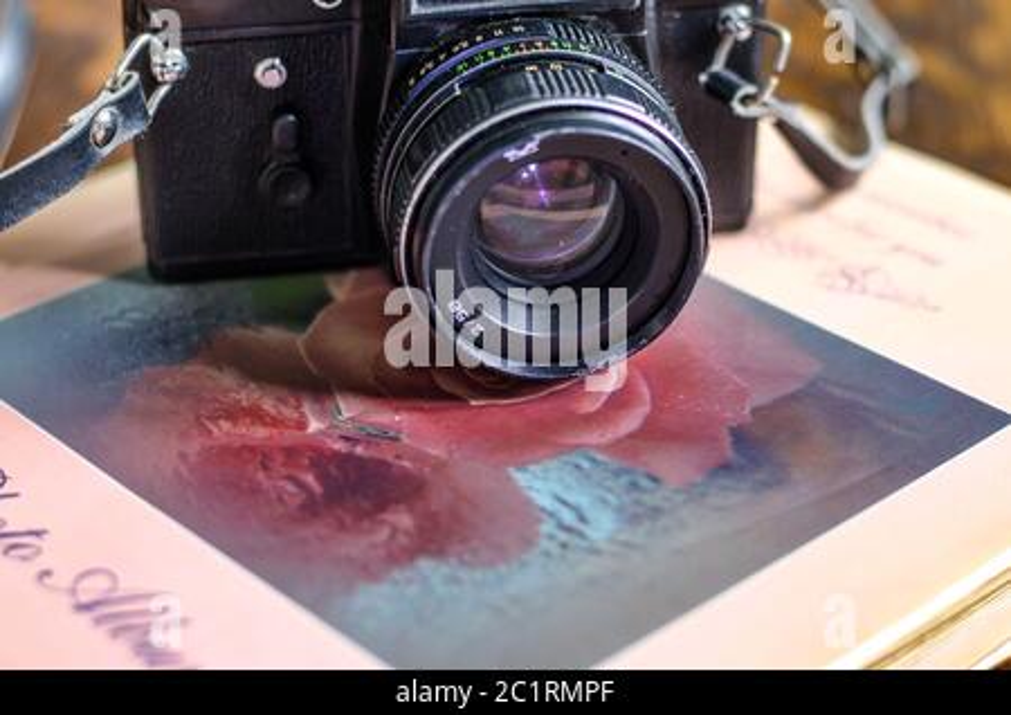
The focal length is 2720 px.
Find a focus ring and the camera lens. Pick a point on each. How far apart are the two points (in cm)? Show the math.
Focus ring: at (511, 104), depth ~ 50.7 cm
Camera lens: at (542, 198), depth ~ 53.7 cm
Gap in the image plane ~ 1.7 cm
Depth gap = 53.7 - 50.7 = 3.0 cm
Distance = sqrt(gap in the image plane**2 + depth gap**2) = sqrt(1.7**2 + 3.0**2) = 3.4 cm
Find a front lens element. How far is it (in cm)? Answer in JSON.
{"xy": [549, 216], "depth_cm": 54.1}
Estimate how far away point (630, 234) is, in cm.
54.3
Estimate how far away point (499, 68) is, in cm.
51.9
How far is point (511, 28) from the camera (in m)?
0.53
